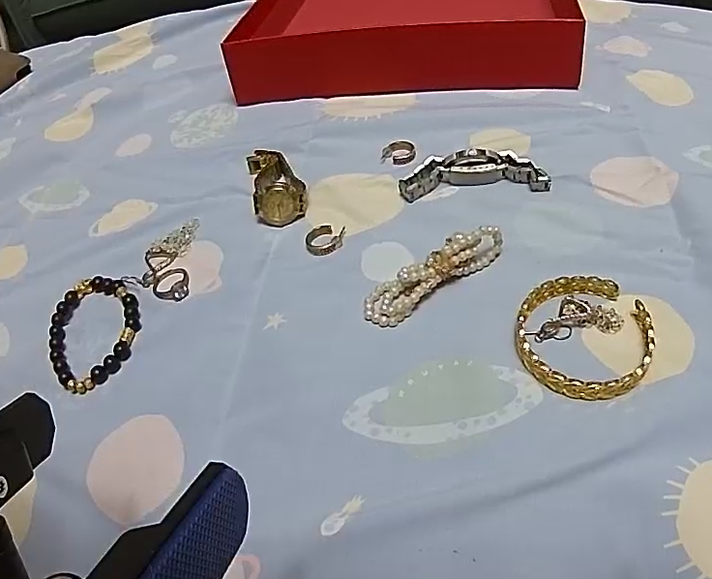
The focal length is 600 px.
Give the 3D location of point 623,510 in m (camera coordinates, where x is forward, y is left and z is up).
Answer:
(0.176, -0.087, -0.076)

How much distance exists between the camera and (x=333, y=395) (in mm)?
234

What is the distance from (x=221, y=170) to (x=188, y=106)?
106 mm

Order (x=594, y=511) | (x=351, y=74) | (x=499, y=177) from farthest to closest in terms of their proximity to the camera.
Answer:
1. (x=351, y=74)
2. (x=499, y=177)
3. (x=594, y=511)

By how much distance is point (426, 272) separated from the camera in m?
0.257

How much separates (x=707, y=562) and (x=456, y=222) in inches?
7.61

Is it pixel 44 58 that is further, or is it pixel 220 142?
pixel 44 58

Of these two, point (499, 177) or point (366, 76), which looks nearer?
point (499, 177)

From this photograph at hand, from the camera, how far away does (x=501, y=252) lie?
10.59 inches

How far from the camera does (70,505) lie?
0.219 m

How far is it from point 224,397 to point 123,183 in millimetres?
200

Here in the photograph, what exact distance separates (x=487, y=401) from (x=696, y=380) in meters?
0.084

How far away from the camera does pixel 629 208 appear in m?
0.274

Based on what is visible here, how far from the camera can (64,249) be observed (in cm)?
33.6

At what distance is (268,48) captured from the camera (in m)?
0.370

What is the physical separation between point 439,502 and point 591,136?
0.765ft

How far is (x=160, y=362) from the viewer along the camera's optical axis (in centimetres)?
26.2

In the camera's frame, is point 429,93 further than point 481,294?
Yes

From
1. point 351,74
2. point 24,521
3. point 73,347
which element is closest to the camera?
point 24,521

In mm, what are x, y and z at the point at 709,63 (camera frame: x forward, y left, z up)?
(364, -256, 172)

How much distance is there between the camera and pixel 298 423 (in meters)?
0.228

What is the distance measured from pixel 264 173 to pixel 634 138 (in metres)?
0.214

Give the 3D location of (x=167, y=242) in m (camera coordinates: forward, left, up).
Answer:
(0.320, 0.106, 0.025)
